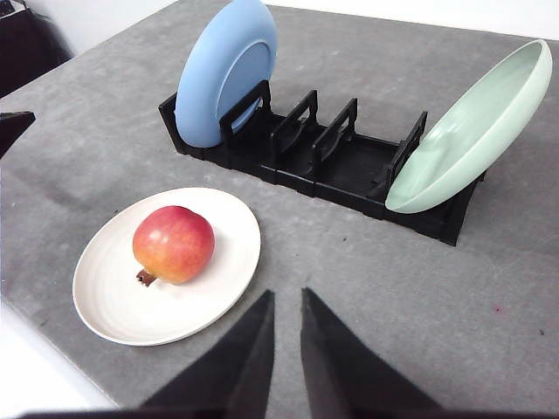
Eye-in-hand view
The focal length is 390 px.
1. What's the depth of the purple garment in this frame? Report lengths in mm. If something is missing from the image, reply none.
none
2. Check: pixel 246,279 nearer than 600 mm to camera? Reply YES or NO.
YES
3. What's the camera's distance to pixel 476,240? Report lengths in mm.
412
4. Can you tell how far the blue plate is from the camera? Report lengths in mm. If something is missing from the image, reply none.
444
